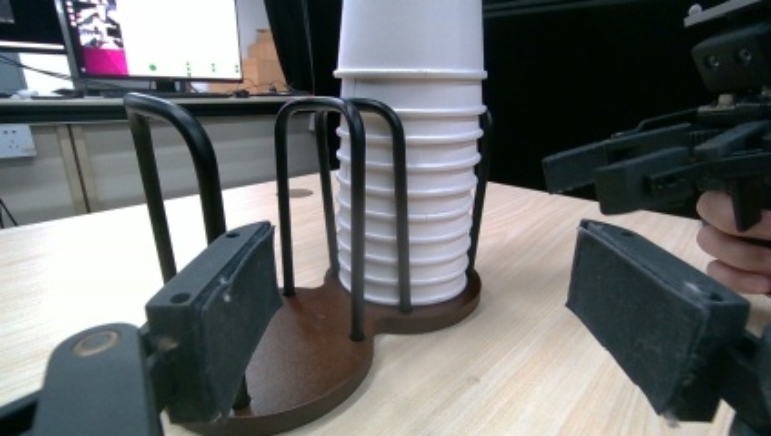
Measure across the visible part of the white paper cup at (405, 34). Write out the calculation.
Real span ≈ 7.4 cm
Edge pixels: (340, 34), (480, 34)
Span in pixels = 480 − 340 = 140 px
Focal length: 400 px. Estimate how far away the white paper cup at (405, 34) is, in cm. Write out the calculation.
Depth = focal length × real span ÷ span in pixels = 400 × 7.4 ÷ 140 = 21.1 cm
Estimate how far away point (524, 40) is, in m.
0.704
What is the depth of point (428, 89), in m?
0.198
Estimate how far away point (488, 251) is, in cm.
34.4
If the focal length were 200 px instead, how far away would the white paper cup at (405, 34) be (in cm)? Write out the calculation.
Depth = focal length × real span ÷ span in pixels = 200 × 7.4 ÷ 140 = 10.6 cm
